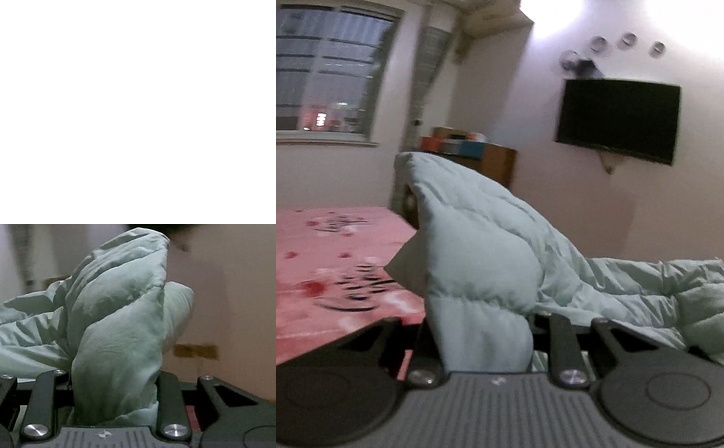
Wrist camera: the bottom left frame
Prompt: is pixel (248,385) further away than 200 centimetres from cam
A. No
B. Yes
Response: A

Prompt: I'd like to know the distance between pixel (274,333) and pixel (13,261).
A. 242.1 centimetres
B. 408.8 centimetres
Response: A

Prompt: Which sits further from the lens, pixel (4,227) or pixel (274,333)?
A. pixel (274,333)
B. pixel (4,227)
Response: B

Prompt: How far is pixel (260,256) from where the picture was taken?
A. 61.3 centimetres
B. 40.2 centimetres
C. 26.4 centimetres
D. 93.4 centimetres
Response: D

